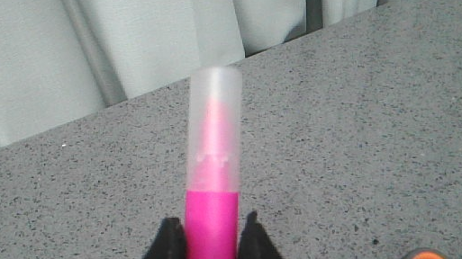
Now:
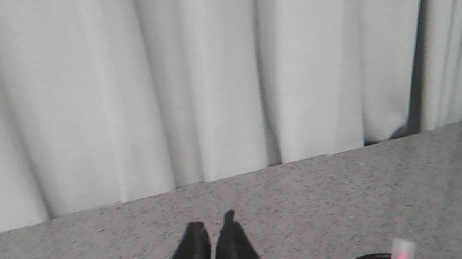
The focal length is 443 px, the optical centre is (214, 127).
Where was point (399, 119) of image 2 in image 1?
[293, 14]
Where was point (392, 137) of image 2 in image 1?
[285, 41]
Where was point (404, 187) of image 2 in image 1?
[297, 112]
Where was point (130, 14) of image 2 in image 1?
out of view
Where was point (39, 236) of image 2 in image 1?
out of view
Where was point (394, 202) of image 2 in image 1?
[280, 139]
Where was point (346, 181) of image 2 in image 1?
hidden
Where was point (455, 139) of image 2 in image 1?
[366, 32]
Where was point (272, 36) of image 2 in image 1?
out of view
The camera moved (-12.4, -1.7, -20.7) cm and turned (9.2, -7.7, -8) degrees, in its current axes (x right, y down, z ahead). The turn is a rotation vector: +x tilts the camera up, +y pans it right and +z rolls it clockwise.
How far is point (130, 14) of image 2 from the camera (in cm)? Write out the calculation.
Match in image 1: out of view, so can't triangulate
Depth by eye ≈ 45.1 cm
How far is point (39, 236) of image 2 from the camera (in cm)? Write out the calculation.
Match in image 1: out of view, so can't triangulate
Depth by eye ≈ 51.8 cm
